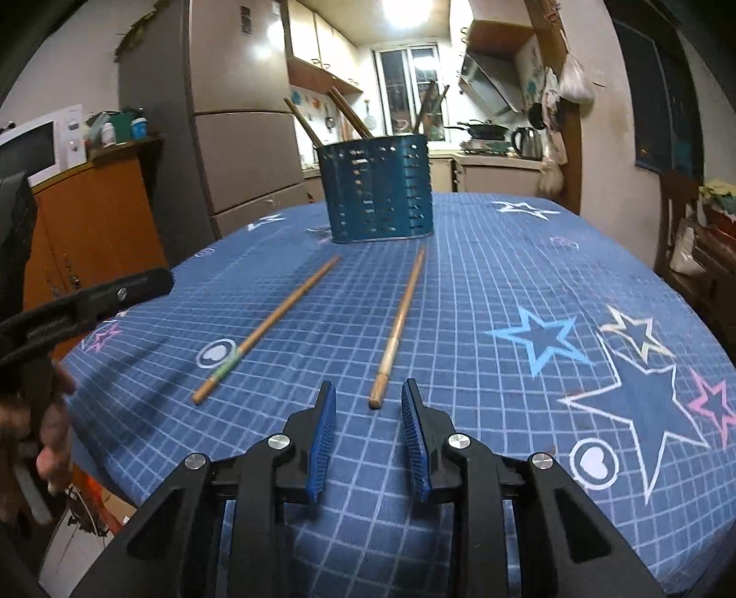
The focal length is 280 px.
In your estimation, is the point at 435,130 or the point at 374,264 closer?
the point at 374,264

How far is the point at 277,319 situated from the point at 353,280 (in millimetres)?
86

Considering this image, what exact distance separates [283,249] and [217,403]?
0.983 ft

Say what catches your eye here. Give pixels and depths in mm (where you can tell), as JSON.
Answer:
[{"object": "fridge", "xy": [229, 116], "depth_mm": 707}, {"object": "orange cabinet", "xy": [91, 220]}, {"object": "plain chopstick", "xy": [399, 323], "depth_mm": 197}, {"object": "green-banded chopstick", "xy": [271, 323], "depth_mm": 222}, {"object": "blue perforated holder", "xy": [377, 192], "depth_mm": 341}]

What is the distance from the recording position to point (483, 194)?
24.38 inches

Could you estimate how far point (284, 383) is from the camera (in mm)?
165

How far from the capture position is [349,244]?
0.381 metres

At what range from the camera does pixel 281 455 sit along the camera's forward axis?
7.0 cm

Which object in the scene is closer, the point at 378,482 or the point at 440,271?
the point at 378,482

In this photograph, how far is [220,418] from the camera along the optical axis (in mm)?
143

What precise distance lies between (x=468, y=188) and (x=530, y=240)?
1.246 meters

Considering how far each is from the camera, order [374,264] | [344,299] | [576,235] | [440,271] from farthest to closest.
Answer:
[576,235], [374,264], [440,271], [344,299]

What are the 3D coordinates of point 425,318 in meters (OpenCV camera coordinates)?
(0.043, 0.004, 0.205)

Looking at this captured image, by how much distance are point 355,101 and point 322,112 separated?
19.65 inches

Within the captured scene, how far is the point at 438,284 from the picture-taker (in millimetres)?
248

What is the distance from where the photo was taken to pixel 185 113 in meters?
0.593

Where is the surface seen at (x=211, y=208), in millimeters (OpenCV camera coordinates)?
(-494, -334, 761)

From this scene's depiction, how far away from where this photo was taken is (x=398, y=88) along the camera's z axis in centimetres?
260.3
